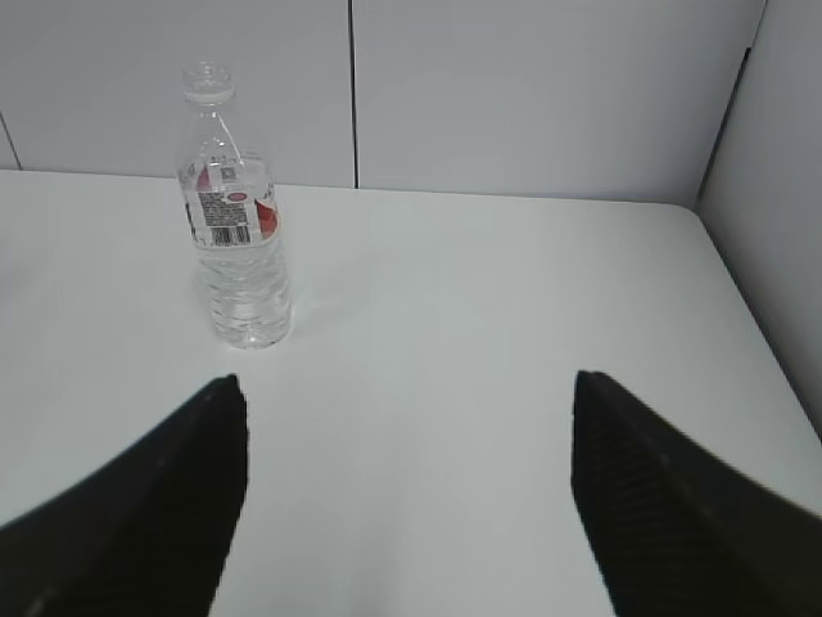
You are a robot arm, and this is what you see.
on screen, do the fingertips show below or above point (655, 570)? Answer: above
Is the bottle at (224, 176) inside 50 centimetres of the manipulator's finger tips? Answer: yes
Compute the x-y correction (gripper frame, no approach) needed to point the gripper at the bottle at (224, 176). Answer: 11.9 centimetres to the left, then 3.8 centimetres down
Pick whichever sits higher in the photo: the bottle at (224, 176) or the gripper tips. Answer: the bottle at (224, 176)
